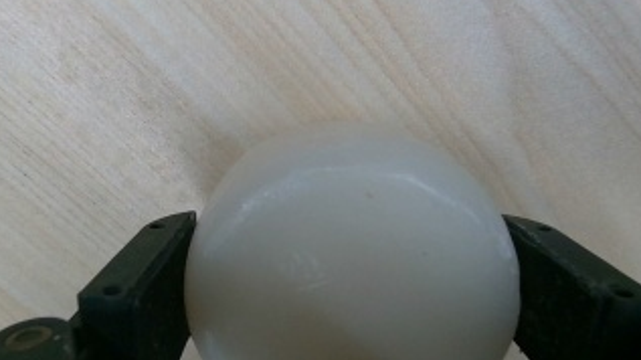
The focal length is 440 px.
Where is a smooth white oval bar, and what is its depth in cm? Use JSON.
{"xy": [352, 270], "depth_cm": 7.1}
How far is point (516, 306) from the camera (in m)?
0.079
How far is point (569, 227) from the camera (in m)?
0.120
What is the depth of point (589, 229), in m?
0.120
